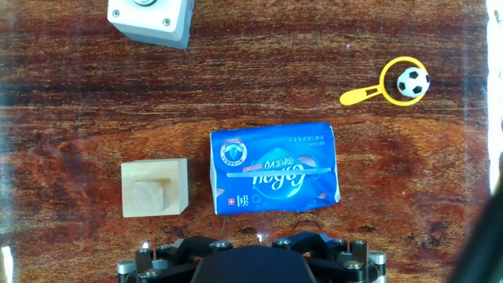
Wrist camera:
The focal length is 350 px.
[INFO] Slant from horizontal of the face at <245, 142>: 14 deg
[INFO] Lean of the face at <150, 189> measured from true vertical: 78 deg
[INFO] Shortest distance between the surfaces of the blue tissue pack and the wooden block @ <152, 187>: 0.032 metres
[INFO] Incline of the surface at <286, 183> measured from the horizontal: 9 deg
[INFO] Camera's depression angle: 90 deg
